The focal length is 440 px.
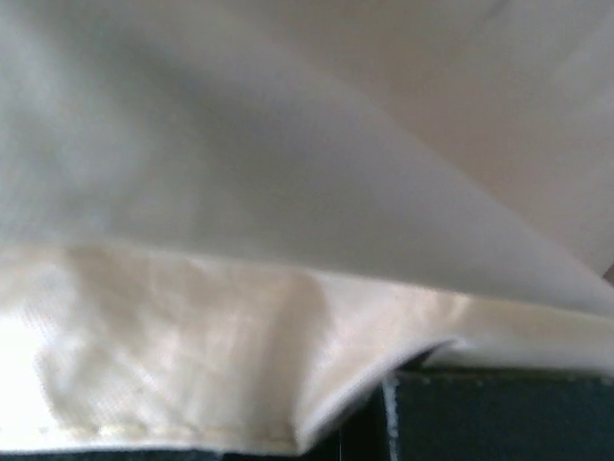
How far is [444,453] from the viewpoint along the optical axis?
0.029m

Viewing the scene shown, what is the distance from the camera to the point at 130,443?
3.1 cm

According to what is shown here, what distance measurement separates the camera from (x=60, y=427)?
32mm

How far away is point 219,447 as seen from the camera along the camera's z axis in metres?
0.031

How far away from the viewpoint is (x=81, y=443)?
0.031 meters

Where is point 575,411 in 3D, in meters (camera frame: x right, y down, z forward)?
(0.020, 0.014, 0.031)

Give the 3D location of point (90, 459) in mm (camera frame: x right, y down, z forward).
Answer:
(-15, 16, 31)

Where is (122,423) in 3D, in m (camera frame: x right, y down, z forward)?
(-0.014, 0.014, 0.032)

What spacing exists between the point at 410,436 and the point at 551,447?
10mm

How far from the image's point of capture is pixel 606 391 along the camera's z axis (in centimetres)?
3.2

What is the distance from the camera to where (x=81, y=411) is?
3.3 cm

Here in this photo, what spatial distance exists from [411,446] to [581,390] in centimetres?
1.4

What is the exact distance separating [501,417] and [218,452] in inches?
0.82

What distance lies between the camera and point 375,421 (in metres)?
0.035

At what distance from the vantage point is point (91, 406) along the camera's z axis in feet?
0.111

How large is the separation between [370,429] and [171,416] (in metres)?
0.017
